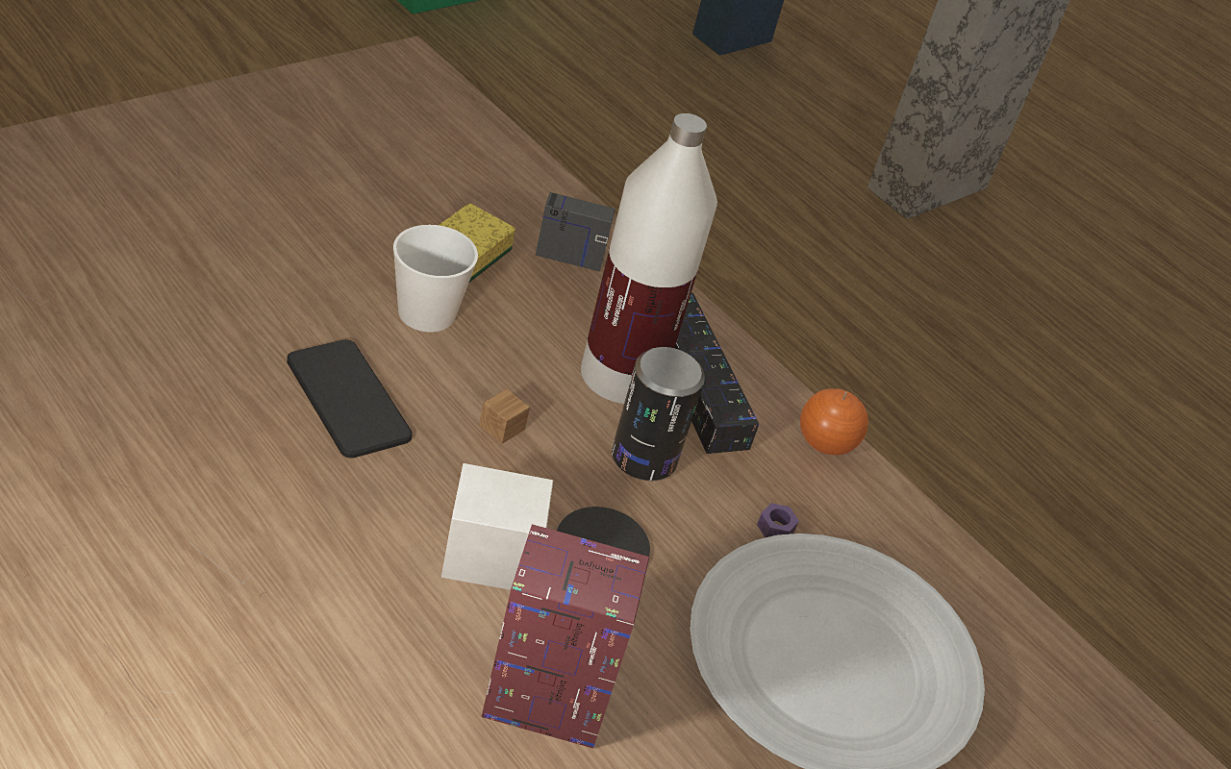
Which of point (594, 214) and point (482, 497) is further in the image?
point (594, 214)

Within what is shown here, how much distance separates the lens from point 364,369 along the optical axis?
145.8cm

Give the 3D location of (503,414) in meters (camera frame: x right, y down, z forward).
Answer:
(-0.107, 0.029, 1.415)

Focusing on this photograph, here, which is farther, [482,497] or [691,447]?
[691,447]

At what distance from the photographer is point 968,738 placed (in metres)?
1.255

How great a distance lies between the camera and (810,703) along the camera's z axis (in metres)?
1.273

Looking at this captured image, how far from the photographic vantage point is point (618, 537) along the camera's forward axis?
53.85 inches

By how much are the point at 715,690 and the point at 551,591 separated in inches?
8.68

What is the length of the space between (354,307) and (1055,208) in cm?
254.1

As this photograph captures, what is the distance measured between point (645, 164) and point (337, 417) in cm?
37.5

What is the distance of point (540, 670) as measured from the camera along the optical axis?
3.767 ft

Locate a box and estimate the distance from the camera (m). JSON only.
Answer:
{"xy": [564, 635], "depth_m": 1.116}

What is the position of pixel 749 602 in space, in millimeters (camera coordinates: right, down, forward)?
(121, 196, 1337)

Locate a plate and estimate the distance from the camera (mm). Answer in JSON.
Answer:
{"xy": [836, 656], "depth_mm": 1316}

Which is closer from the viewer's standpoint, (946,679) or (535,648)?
(535,648)

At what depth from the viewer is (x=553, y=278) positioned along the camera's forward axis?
1.632 m

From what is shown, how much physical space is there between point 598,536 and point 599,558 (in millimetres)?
235

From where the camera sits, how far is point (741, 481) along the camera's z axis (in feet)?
4.785

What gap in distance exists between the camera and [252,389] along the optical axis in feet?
4.659
